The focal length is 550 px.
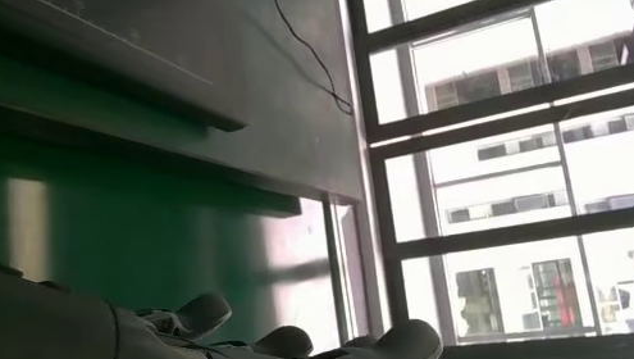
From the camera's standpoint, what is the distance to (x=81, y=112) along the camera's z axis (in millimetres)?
329

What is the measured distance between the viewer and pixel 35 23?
270mm

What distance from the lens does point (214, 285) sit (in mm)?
510

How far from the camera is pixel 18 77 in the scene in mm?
291

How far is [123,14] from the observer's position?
32.9cm

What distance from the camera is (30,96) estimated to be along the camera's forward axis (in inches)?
11.70

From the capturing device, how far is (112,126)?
1.153 ft

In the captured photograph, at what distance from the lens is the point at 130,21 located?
0.333 meters
